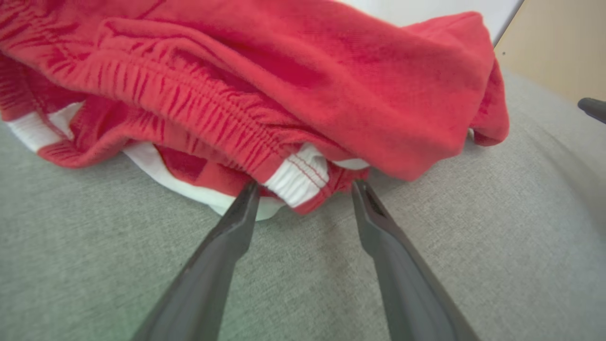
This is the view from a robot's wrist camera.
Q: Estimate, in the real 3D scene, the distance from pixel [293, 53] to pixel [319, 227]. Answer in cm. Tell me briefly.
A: From pixel [293, 53] to pixel [319, 227] it is 7.8 centimeters.
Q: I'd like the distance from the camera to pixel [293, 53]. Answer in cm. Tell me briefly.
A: Pixel [293, 53] appears at a camera distance of 7.8 centimeters.
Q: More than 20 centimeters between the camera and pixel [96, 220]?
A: no
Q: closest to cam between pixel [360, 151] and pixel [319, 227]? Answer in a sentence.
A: Of pixel [360, 151] and pixel [319, 227], the one in front from the camera's view is pixel [360, 151].
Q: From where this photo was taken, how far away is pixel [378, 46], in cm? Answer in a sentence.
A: From the look of it, pixel [378, 46] is 8.6 centimeters from the camera.
